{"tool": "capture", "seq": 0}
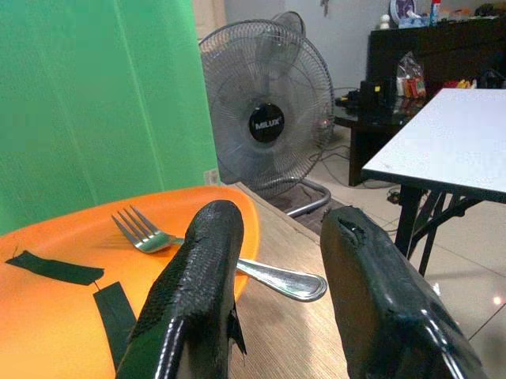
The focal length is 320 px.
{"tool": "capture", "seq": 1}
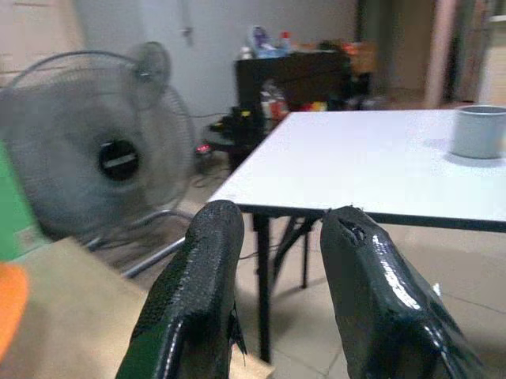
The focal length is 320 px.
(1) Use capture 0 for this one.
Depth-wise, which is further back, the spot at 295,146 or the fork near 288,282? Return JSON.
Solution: {"value": "spot at 295,146"}
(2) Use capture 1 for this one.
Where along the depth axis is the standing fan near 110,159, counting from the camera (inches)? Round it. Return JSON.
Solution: {"value_in": 27}
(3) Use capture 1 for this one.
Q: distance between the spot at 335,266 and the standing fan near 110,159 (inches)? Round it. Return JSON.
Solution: {"value_in": 27}
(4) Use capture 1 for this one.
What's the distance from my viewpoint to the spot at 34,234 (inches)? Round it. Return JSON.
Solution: {"value_in": 15}
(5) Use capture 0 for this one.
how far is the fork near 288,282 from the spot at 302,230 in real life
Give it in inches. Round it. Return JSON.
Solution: {"value_in": 7}
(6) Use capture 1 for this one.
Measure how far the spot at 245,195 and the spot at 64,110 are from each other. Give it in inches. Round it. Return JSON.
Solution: {"value_in": 15}
